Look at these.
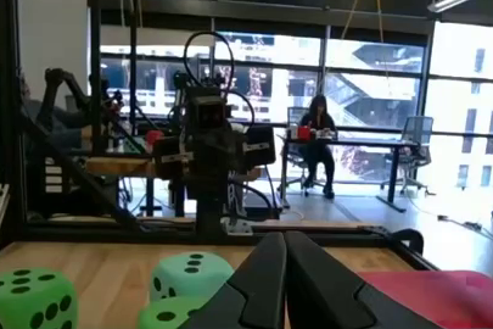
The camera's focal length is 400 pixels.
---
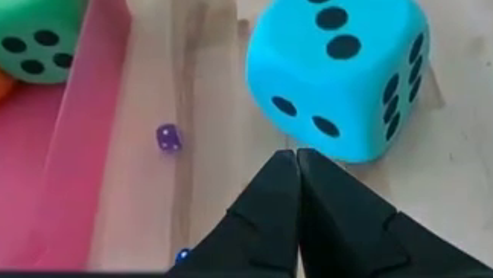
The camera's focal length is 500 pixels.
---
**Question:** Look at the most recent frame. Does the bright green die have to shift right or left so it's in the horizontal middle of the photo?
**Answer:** Right

